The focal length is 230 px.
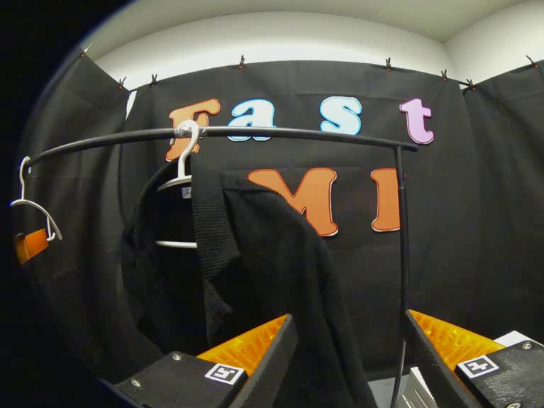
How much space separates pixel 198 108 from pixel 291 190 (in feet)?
2.42

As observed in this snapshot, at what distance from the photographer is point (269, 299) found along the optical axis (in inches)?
9.40

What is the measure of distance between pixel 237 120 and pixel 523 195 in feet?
5.17

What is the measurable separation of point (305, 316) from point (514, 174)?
1352 millimetres

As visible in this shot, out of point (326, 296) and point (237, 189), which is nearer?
point (326, 296)

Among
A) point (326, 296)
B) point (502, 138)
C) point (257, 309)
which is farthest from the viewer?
point (502, 138)

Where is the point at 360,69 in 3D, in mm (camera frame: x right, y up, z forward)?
(433, 896, 1013)

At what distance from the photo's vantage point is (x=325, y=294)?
21.9 cm

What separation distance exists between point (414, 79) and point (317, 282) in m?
1.45

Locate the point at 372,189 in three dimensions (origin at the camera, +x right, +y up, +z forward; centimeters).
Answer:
(45.3, 7.7, 96.0)

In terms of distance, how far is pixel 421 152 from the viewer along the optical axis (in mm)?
945

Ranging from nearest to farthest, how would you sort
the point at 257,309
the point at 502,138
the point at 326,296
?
the point at 326,296 → the point at 257,309 → the point at 502,138

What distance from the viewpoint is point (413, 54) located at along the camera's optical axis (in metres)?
1.45

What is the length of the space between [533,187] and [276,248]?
1.32 m

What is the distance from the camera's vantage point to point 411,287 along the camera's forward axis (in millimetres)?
918

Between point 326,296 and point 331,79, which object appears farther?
point 331,79

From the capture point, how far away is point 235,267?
9.20 inches

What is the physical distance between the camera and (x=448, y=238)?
0.90 m

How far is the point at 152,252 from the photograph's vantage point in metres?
0.30

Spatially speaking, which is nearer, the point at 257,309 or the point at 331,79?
the point at 257,309

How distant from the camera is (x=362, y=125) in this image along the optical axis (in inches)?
38.13

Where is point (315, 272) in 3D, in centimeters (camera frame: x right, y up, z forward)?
(4.2, -8.1, 22.1)

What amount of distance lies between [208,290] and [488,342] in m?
0.23
